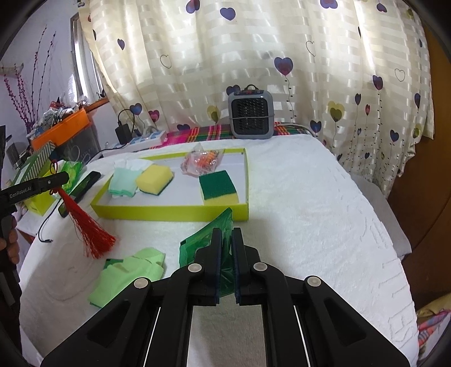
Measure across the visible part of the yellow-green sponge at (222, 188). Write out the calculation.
Actual span ~ 4.7 cm
Endpoints: (202, 192), (234, 186)
Apparent span = sqrt((234 - 202)**2 + (192 - 186)**2) = 33 px
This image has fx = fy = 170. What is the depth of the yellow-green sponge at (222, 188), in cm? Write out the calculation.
Distance from the camera = focal length * actual span / apparent span = 170 * 4.7 / 33 = 24.2 cm
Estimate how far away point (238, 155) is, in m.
0.331
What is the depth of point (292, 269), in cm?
17.0
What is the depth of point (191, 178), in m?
0.321
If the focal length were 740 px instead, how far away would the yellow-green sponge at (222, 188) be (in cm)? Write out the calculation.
Distance from the camera = focal length * actual span / apparent span = 740 * 4.7 / 33 = 105.4 cm
